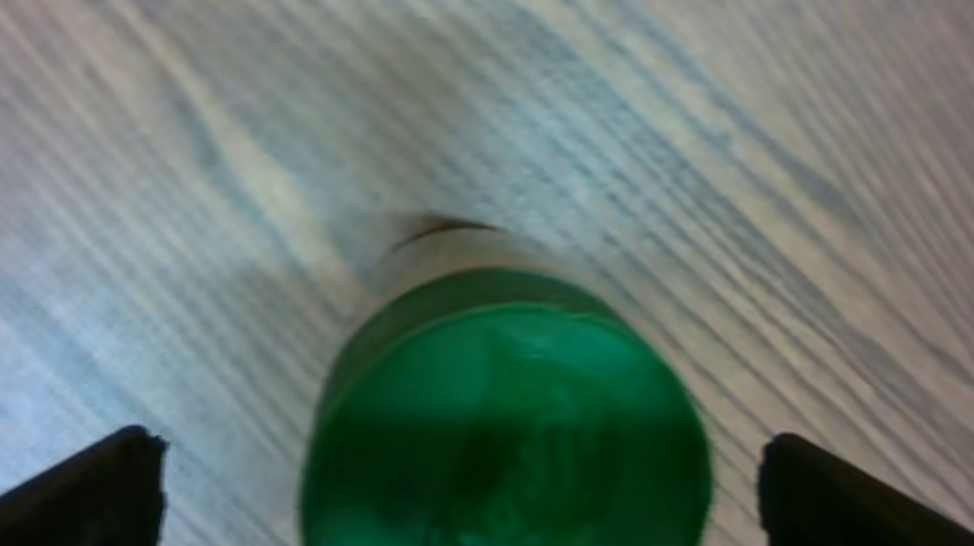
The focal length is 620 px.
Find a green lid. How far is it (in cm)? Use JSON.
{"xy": [508, 466], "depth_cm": 9.1}
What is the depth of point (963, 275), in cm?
19.5
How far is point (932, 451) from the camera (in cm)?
20.2
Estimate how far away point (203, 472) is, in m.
0.175
